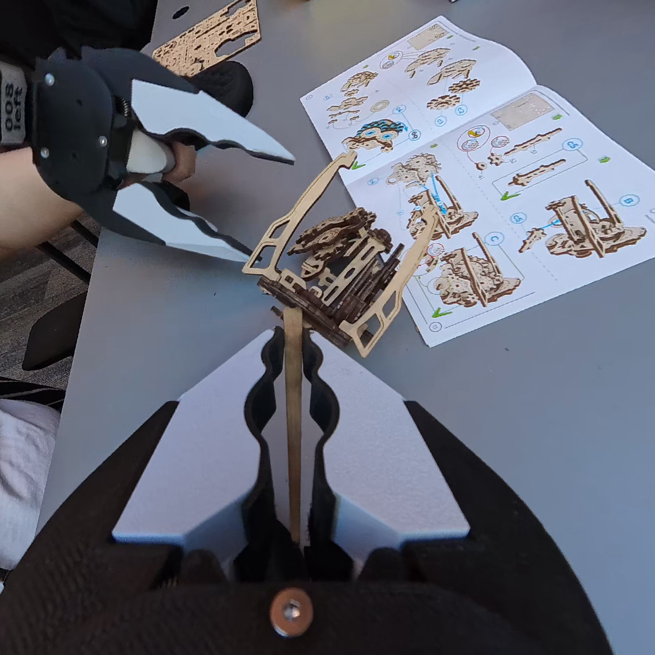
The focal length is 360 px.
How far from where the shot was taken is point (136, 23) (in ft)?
2.907

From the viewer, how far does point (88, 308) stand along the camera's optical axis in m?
0.321

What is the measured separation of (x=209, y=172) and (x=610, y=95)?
1.021 feet

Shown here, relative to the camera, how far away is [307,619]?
1.83 inches

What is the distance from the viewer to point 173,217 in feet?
0.780

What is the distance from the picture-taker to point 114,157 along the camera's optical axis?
0.762 ft

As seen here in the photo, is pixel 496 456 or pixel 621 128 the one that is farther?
pixel 621 128

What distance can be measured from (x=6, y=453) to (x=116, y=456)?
0.349 metres

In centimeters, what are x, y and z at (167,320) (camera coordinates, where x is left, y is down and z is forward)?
(12.9, -0.4, 27.7)

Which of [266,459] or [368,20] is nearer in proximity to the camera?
[266,459]

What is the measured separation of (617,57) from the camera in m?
0.265

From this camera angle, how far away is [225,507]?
0.208 feet

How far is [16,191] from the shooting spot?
34.2cm

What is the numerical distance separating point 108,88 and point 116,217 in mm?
71

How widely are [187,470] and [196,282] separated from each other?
24.1cm

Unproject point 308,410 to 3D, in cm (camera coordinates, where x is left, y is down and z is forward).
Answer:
(1.2, 4.9, 20.2)

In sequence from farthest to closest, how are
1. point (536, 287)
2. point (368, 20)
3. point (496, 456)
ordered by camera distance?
point (368, 20)
point (536, 287)
point (496, 456)
